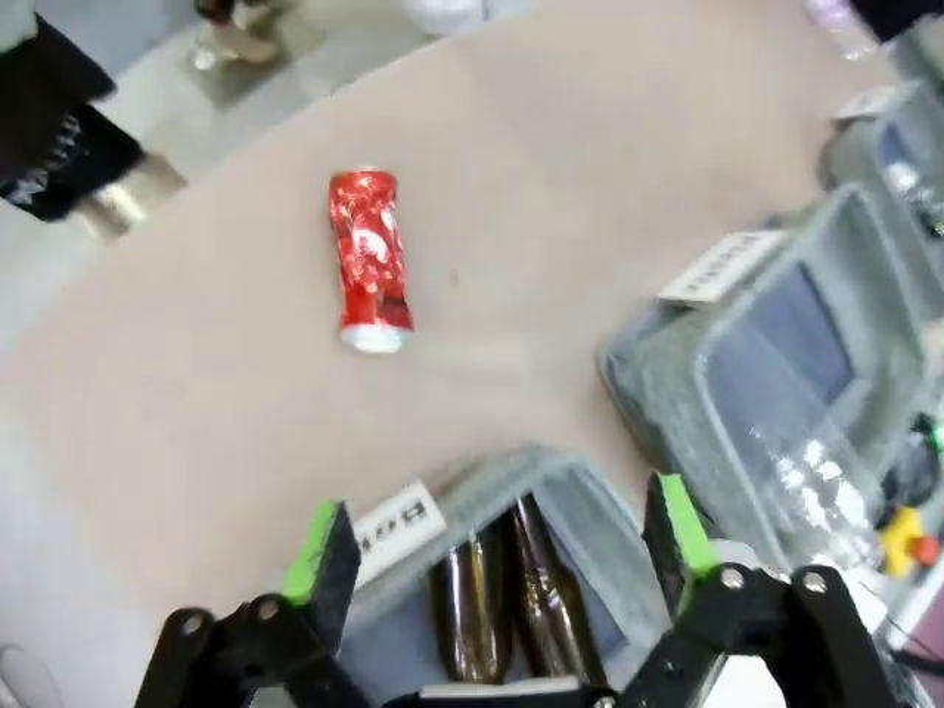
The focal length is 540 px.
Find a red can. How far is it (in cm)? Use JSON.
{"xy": [370, 258], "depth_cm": 35.2}
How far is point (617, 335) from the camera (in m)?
0.42
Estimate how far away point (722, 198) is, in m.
0.46
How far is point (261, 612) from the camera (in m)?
0.09
